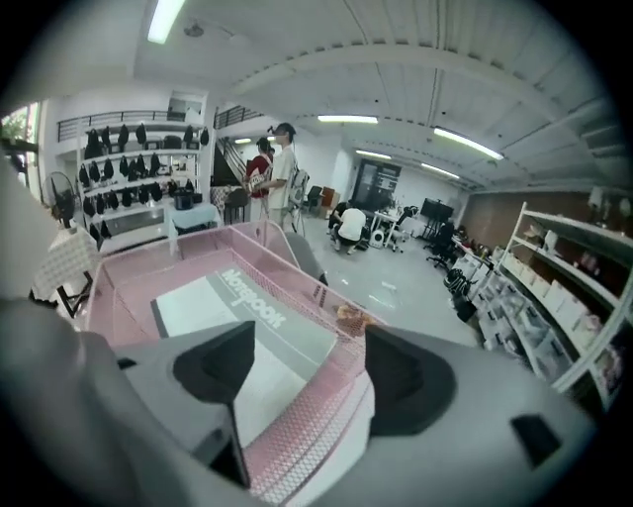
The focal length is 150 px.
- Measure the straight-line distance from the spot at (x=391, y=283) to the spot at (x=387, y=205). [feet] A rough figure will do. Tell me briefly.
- From the spot at (x=391, y=283) to the spot at (x=387, y=205) it is 9 ft.
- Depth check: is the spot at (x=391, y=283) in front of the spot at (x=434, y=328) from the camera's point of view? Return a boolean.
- false
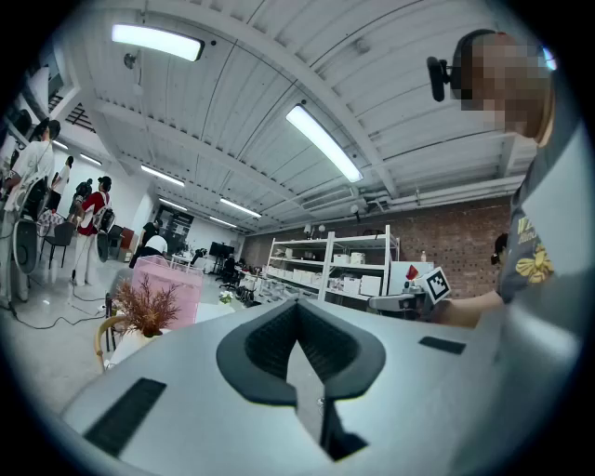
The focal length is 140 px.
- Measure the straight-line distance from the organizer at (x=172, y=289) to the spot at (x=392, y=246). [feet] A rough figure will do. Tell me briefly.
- From the organizer at (x=172, y=289) to the spot at (x=392, y=246) it is 9 ft.
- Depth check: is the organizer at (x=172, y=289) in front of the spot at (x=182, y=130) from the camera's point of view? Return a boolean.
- true
